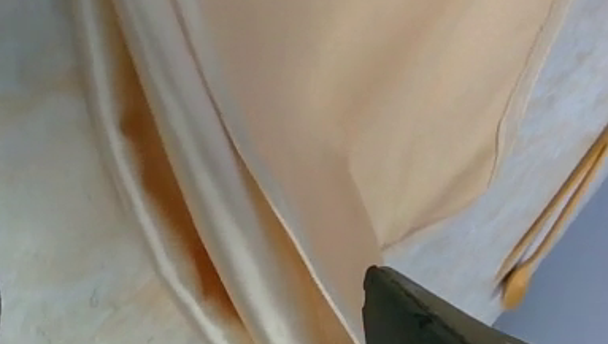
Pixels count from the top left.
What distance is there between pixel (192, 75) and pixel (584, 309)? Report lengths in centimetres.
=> about 69.5cm
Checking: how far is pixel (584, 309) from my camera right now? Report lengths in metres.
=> about 0.755m
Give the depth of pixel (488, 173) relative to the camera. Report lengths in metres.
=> about 0.410m
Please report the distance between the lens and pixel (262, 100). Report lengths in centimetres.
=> about 19.5cm
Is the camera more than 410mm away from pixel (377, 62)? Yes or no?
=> no
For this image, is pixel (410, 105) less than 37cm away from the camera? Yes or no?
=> yes
